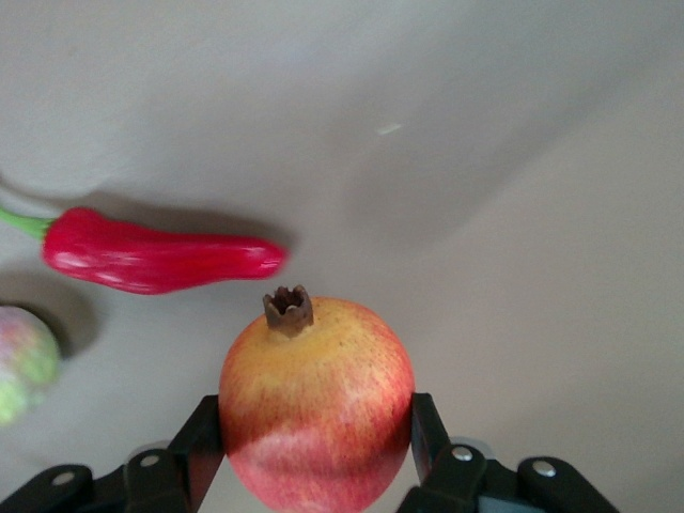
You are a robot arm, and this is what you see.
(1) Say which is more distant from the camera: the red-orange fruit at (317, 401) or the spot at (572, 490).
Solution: I think the red-orange fruit at (317, 401).
